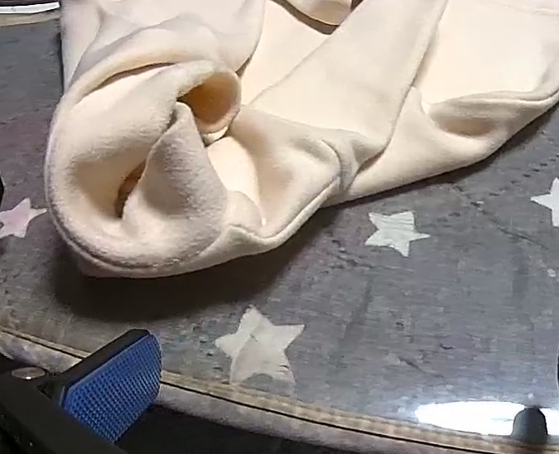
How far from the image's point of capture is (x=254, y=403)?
16.9cm

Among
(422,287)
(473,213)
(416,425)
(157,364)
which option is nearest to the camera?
(157,364)

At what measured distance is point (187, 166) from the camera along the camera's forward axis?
17.0cm

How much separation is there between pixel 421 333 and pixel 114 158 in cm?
10.6

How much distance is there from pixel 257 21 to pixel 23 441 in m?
0.266

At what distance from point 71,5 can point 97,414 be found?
25.8 centimetres

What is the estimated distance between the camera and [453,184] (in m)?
0.230

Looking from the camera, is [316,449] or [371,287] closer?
[316,449]

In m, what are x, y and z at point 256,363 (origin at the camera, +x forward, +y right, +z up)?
(0.178, -0.007, -0.040)

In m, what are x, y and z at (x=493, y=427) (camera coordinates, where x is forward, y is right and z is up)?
(0.157, 0.058, -0.057)

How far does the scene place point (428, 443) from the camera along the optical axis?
0.513ft

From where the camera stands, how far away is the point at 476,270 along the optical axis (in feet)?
0.647

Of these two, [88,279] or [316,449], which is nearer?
[316,449]

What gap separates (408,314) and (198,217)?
71 mm

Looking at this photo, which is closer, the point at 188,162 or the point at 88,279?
the point at 188,162

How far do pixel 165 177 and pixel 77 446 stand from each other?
0.356ft

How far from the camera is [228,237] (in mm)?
175

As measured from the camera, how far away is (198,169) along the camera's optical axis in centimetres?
17.1

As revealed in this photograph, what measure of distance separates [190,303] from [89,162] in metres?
0.054

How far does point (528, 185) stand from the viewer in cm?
22.7

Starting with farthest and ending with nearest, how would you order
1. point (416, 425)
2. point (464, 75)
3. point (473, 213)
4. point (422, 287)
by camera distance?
point (464, 75)
point (473, 213)
point (422, 287)
point (416, 425)

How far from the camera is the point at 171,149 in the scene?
0.556 feet

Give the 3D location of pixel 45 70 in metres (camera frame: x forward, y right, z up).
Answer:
(0.309, -0.128, 0.082)
